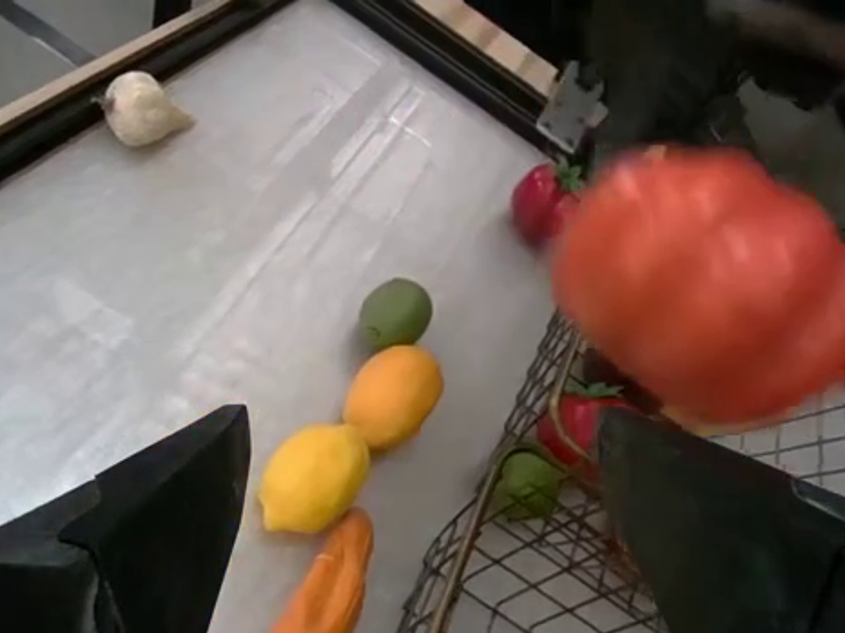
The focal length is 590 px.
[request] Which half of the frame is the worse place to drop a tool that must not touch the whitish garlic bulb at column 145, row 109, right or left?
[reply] left
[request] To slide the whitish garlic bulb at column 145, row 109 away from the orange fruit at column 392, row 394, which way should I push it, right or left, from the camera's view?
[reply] left
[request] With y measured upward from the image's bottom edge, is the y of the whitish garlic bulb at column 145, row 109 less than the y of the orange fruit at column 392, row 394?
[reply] no
